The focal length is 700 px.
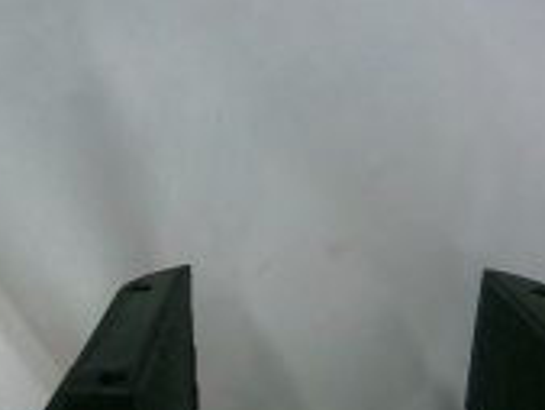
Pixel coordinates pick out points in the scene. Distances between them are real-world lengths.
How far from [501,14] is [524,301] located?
100 mm

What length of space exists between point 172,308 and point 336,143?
2.70 inches

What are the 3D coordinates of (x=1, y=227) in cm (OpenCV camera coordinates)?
(-5.4, 0.5, 13.9)

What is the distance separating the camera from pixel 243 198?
5.56 inches

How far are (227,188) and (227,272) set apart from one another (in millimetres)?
19

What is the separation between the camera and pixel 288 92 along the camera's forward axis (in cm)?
15.5

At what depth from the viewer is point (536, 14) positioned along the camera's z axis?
16.7 centimetres

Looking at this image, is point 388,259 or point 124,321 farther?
point 388,259

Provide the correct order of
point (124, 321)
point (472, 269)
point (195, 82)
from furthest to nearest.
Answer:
point (195, 82)
point (472, 269)
point (124, 321)

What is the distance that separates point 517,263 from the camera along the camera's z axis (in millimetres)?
135

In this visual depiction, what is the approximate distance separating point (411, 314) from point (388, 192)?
0.027 m

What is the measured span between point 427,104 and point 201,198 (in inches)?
2.08

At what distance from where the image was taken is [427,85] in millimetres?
156

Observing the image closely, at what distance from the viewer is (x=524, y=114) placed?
0.152 m

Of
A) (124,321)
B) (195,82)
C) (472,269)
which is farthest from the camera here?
(195,82)

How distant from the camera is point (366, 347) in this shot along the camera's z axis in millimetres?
124

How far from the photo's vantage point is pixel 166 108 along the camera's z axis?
0.154m

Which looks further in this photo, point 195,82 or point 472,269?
point 195,82

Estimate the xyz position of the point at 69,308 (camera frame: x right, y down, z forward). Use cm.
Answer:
(-3.8, 1.9, 13.0)

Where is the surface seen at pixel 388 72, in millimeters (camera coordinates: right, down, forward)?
(25, -29, 158)

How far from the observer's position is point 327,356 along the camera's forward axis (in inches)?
4.86

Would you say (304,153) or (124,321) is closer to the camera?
(124,321)

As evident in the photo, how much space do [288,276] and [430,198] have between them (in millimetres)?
33
